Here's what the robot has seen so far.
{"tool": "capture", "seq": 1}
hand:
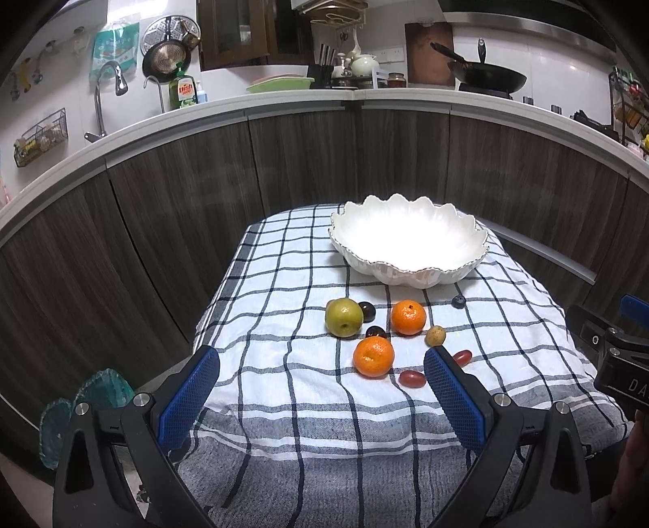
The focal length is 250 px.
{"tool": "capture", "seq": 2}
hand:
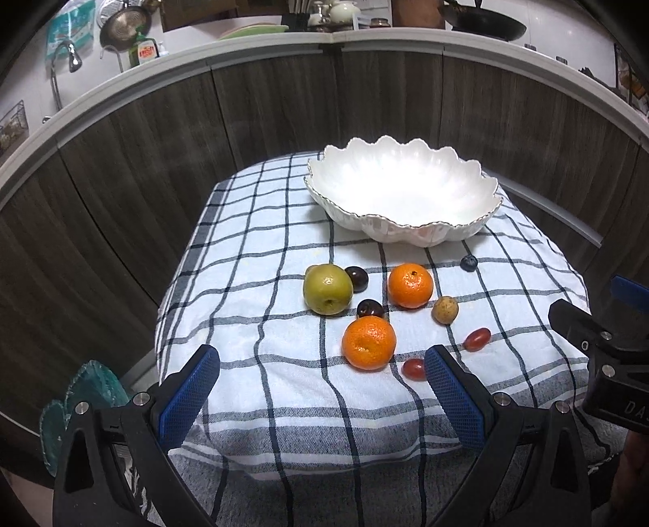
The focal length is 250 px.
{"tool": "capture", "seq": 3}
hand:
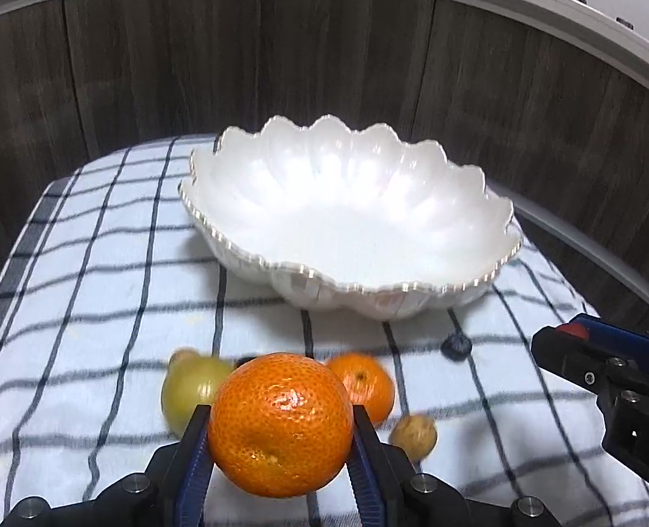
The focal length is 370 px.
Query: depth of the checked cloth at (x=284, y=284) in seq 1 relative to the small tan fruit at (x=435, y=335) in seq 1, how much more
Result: 13.2 cm.
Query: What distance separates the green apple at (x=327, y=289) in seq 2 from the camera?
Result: 22.0 cm.
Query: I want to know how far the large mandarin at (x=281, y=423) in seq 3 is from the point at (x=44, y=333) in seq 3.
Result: 23.0 cm.
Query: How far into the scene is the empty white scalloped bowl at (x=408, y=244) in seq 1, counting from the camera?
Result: 47.1 cm.
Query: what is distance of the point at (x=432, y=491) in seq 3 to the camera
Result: 6.9 cm.
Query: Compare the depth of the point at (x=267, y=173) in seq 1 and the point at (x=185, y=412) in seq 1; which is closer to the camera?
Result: The point at (x=185, y=412) in seq 1.
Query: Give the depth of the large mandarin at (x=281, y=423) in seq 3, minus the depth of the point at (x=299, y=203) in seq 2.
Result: -30.4 cm.
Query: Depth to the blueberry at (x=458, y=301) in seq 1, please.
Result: 32.1 cm.
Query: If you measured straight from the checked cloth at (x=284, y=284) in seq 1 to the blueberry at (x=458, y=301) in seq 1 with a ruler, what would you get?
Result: 27.3 cm.
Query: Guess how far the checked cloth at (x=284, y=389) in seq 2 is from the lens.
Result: 19.6 cm.
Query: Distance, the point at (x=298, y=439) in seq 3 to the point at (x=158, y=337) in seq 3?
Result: 17.8 cm.
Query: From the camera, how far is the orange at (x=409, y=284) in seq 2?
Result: 22.3 cm.
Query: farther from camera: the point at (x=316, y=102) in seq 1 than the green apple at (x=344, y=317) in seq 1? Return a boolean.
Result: True
